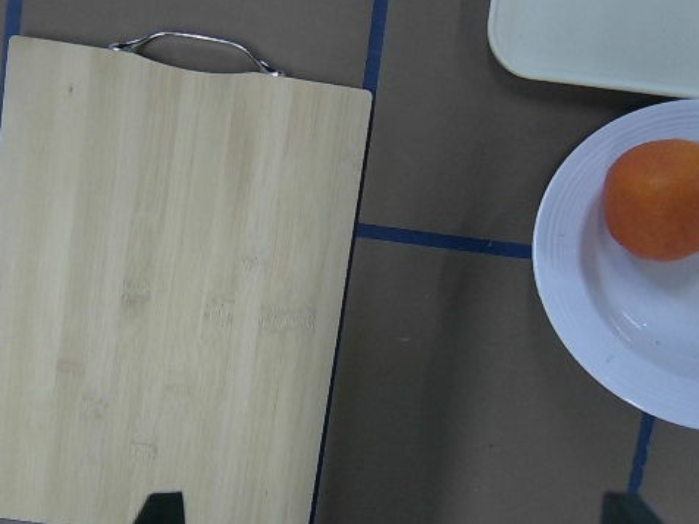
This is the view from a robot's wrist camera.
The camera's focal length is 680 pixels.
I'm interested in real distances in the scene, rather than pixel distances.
The point at <77, 9> and the point at <40, 35> sit about 3.1 centimetres from each other.
Measured in 3D, the distance from the point at <91, 93> to the point at <219, 267> is 14.4 centimetres.
The 3D distance between the point at <332, 102> and the point at <215, 8> comes to 10.2 centimetres.
The distance between the lens and the point at <77, 9> is 45.3 centimetres.
The camera is separated from the point at <219, 267> by 46.8 centimetres.
